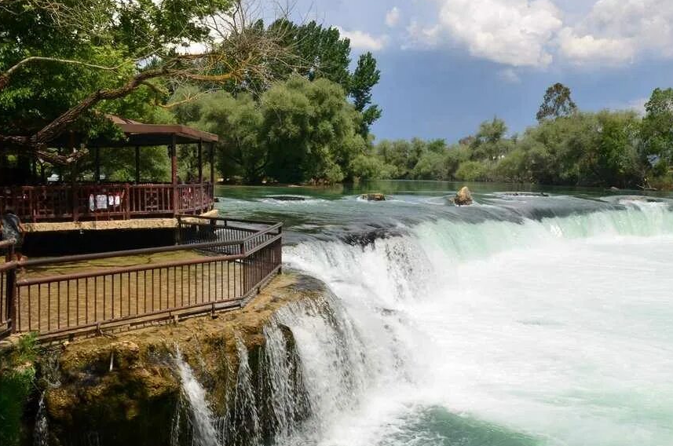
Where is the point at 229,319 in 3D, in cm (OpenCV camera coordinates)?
(-147, 134, 881)

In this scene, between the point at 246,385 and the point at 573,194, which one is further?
the point at 573,194

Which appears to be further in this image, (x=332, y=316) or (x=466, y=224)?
(x=466, y=224)

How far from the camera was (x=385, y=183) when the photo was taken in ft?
235

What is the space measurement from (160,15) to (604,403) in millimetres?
19988

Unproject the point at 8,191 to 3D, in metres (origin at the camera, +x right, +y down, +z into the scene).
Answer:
(-7.08, -0.68, 14.12)

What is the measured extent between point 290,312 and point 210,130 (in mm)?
48496

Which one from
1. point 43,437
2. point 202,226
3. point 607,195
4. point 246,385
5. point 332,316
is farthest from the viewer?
point 607,195

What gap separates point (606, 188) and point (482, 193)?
2152cm

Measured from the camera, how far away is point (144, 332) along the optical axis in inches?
308

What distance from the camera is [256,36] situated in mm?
10181

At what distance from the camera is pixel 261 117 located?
184 ft

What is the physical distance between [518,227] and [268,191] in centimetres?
2373

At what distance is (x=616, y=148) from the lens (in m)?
67.5

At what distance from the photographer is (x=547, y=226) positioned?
29.6 m

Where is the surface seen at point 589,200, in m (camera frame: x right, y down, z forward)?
(16.87, -1.50, 41.19)

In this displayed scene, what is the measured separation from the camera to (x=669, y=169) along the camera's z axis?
63.3 meters

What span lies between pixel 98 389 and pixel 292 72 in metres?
6.43

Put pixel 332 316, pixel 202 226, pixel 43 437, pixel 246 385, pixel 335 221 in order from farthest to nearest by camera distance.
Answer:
pixel 335 221 > pixel 202 226 > pixel 332 316 > pixel 246 385 > pixel 43 437

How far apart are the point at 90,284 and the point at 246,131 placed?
1850 inches

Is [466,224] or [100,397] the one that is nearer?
[100,397]

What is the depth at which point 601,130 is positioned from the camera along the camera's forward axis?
2780 inches

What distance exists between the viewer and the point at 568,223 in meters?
30.8
